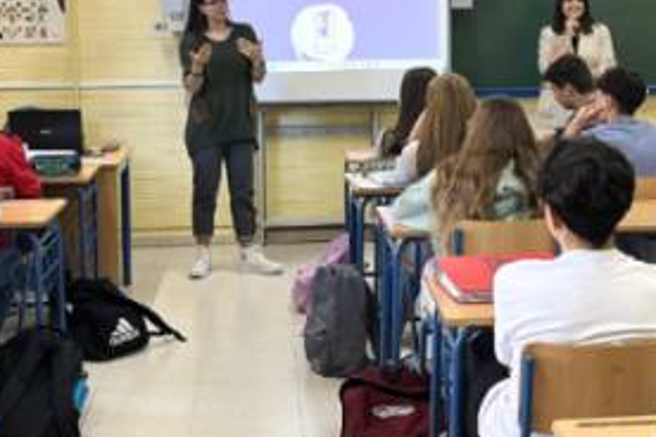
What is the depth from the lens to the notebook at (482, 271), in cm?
253.5
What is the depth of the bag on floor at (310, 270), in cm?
475.4
